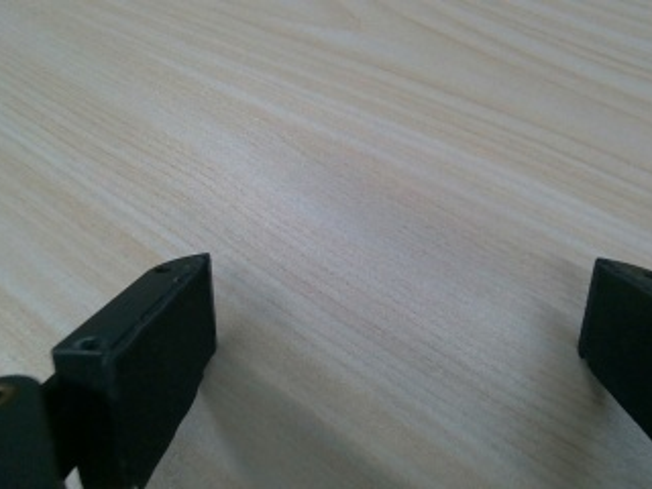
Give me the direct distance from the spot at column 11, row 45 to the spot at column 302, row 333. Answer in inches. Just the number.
5.8
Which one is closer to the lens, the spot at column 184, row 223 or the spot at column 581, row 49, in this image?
spot at column 184, row 223
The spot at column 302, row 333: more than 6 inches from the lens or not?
no
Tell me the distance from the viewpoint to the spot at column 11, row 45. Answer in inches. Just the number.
6.3
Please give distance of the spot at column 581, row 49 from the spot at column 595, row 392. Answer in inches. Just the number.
4.6
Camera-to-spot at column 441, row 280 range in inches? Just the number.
4.3
